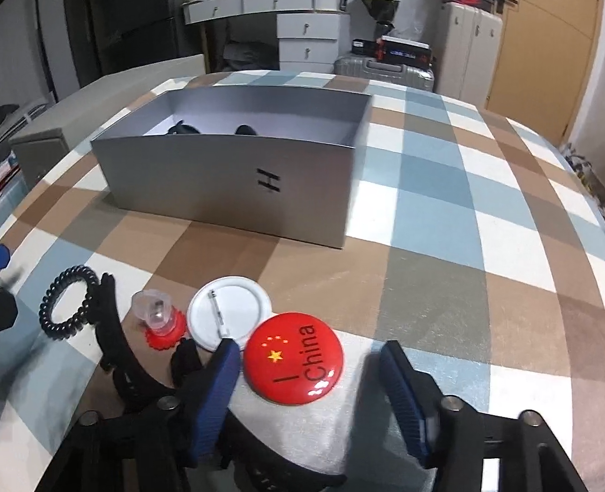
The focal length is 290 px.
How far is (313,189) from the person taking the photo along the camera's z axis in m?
0.141

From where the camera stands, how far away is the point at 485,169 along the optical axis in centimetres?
24.1

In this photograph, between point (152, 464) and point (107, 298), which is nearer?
point (152, 464)

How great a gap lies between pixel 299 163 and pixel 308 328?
76 mm

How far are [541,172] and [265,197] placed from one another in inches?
13.21

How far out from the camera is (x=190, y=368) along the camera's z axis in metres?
0.111

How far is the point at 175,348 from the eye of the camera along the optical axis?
123 mm

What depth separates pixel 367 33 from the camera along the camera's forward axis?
4.811 ft

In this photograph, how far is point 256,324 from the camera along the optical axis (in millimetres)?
131

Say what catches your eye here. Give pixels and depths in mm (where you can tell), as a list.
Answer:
- white badge [228, 316]: 134 mm
- grey box [228, 185]: 154 mm
- checked tablecloth [513, 245]: 169 mm
- little clear-topped red cap [160, 320]

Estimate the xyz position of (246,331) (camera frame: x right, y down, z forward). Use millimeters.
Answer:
(-26, 40, 129)

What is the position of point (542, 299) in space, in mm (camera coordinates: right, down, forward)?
(155, 31, 136)

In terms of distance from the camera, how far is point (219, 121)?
0.230 meters

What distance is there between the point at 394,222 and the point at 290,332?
0.341 ft

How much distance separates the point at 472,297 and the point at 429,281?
0.092 feet

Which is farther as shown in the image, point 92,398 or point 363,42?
point 363,42

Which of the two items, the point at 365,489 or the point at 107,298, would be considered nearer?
the point at 365,489

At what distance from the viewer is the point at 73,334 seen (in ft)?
0.404
